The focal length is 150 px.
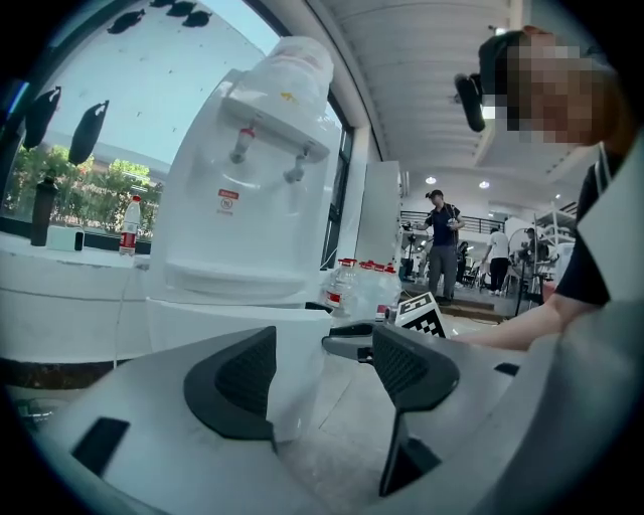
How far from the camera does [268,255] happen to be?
27.9 cm

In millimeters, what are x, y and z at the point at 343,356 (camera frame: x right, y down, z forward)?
(30, 161, 215)

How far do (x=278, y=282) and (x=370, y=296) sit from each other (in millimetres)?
871

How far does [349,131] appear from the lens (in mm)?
1962

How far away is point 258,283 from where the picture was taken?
21.8cm

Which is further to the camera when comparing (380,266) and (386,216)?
(386,216)

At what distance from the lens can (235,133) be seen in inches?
8.12

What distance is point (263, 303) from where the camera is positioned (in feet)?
0.813

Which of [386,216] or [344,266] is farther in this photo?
[386,216]

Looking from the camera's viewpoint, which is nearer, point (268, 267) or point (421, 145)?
point (268, 267)

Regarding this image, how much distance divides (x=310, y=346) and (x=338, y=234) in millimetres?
1704

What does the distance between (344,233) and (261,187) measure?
63.49 inches

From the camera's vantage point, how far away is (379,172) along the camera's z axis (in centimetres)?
172.2

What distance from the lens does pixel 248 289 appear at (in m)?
0.214

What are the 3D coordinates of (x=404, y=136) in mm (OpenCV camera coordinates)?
(1415, -2142, 2117)

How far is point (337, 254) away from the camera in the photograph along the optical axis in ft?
6.022

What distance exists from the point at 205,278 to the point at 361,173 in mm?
2080

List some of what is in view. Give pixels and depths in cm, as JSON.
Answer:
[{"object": "dispenser", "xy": [253, 202], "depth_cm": 25.3}]
